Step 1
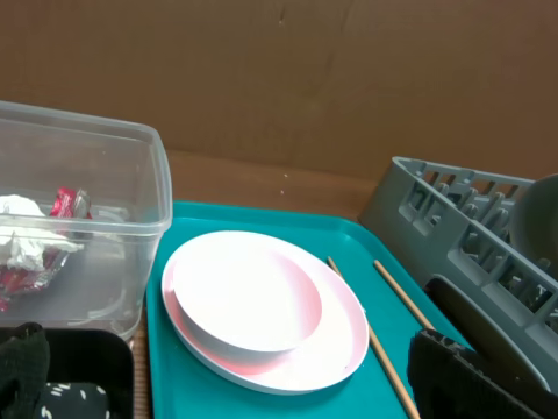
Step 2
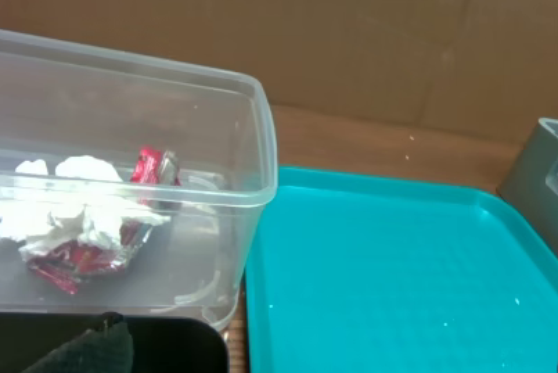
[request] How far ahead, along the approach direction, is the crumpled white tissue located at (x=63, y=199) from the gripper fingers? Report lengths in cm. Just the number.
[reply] 11.5
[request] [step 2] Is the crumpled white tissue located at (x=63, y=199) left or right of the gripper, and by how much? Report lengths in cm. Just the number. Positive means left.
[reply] +13.5
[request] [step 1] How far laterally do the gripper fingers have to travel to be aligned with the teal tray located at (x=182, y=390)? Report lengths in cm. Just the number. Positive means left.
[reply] +3.2
